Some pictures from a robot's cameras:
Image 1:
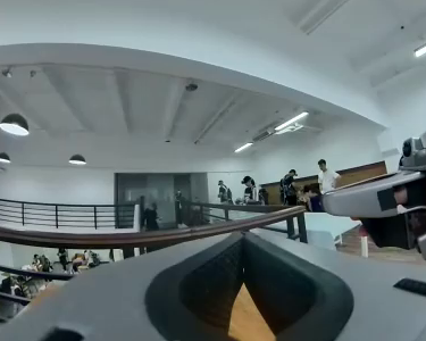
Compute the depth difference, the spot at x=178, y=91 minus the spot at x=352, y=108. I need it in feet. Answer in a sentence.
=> Compared with the spot at x=352, y=108, the spot at x=178, y=91 is farther from the lens by 5.2 feet.
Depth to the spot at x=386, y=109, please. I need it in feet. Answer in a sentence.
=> Relative to the camera, the spot at x=386, y=109 sits at a depth of 9.0 feet.
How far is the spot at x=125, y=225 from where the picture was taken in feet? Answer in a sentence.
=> From the viewpoint of this photo, the spot at x=125, y=225 is 19.8 feet away.
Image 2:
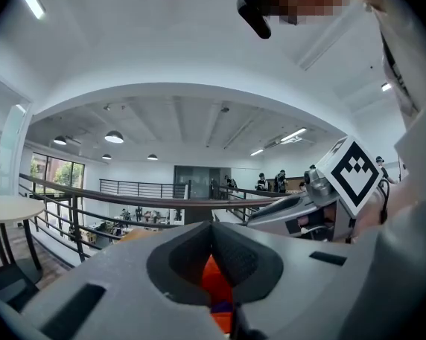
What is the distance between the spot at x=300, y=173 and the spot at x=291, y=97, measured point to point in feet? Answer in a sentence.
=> The spot at x=300, y=173 and the spot at x=291, y=97 sit about 15.2 feet from each other.
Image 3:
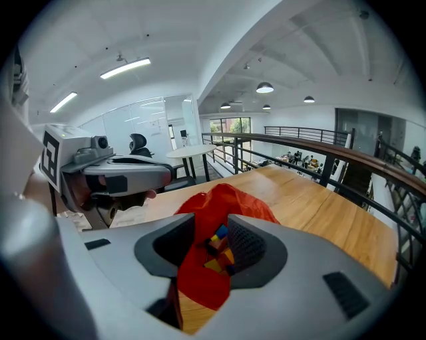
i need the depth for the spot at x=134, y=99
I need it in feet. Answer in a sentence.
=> Along the camera's viewing axis, the spot at x=134, y=99 is 7.9 feet out.
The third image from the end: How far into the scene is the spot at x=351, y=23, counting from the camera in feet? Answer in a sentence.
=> Along the camera's viewing axis, the spot at x=351, y=23 is 5.2 feet out.
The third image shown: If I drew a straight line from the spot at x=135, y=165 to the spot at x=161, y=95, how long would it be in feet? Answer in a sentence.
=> As the crow flies, the spot at x=135, y=165 to the spot at x=161, y=95 is 12.2 feet.
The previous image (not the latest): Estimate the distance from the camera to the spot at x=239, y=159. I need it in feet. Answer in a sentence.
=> Looking through the camera, the spot at x=239, y=159 is about 21.4 feet away.
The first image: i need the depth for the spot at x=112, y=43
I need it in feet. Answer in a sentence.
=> The distance between the lens and the spot at x=112, y=43 is 3.0 feet.
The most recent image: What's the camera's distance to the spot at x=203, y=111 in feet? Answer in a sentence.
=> Measured from the camera, the spot at x=203, y=111 is 18.6 feet away.
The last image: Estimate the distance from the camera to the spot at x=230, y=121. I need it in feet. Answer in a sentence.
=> The distance between the camera and the spot at x=230, y=121 comes out to 21.9 feet.
